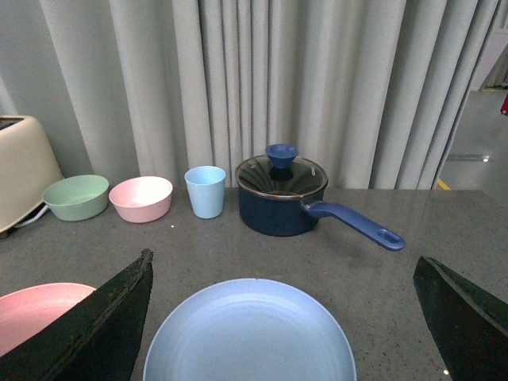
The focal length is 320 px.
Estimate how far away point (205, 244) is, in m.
0.556
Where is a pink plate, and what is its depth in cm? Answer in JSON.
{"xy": [28, 309], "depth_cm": 40.0}
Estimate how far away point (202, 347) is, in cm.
37.3
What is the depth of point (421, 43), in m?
0.558
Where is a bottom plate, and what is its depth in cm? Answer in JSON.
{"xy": [252, 329], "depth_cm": 39.6}
